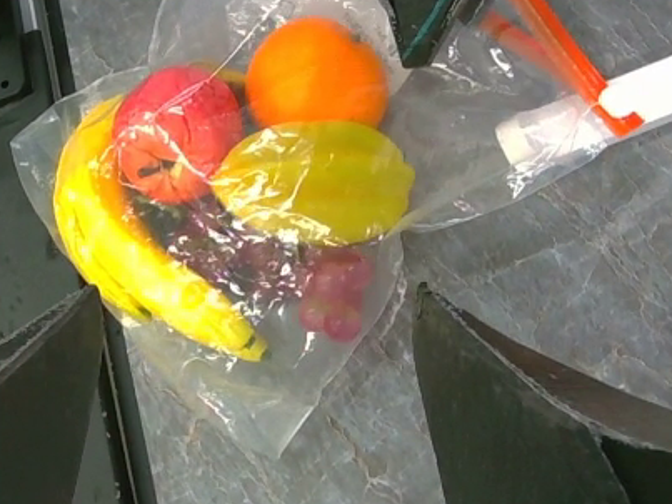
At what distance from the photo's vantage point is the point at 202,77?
1.049ft

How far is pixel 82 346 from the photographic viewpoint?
128 mm

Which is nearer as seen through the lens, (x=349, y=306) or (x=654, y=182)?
(x=349, y=306)

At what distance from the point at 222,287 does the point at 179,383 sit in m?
0.086

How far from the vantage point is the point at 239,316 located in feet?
1.000

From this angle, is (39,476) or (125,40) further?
(125,40)

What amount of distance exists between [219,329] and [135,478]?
124 millimetres

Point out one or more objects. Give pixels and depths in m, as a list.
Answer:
- bag (285, 199): 0.297 m

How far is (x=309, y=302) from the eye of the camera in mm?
314

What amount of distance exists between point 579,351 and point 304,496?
0.524 feet

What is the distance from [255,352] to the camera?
0.322m

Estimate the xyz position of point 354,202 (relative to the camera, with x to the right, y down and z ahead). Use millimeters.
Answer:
(8, -23, 306)

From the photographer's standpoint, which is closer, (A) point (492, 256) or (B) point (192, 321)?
(B) point (192, 321)

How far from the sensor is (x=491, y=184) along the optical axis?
14.62 inches

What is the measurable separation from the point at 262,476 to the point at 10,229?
0.728ft

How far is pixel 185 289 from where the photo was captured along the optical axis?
297 millimetres

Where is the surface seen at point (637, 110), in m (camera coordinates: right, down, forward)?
(0.155, -0.073, 0.351)

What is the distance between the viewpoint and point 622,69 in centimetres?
37.7
